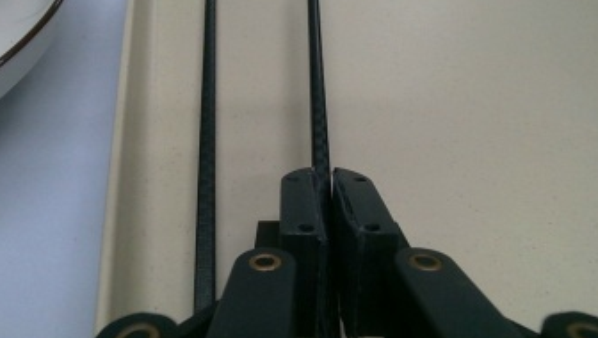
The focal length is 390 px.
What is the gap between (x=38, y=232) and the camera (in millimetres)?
103

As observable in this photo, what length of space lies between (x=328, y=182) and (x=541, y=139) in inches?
3.97

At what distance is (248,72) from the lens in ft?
0.490

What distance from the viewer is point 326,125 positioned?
0.390ft

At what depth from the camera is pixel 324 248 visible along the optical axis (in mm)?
78

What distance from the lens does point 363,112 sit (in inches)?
5.73

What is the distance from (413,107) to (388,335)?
9.8 centimetres

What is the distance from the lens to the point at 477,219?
0.125m

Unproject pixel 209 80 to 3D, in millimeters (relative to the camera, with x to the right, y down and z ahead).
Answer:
(-33, -32, 142)

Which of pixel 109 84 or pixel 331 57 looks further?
pixel 331 57

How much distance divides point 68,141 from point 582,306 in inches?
6.44

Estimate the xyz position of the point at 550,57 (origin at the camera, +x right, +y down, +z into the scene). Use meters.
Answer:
(0.116, -0.051, 0.184)

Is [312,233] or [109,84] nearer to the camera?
[312,233]

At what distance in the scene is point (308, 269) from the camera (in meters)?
0.076

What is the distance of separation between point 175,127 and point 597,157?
15.6 cm

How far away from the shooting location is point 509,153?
144 millimetres

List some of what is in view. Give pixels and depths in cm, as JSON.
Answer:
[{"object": "tray", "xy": [484, 144], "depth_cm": 14.5}]

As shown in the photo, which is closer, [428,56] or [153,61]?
[153,61]
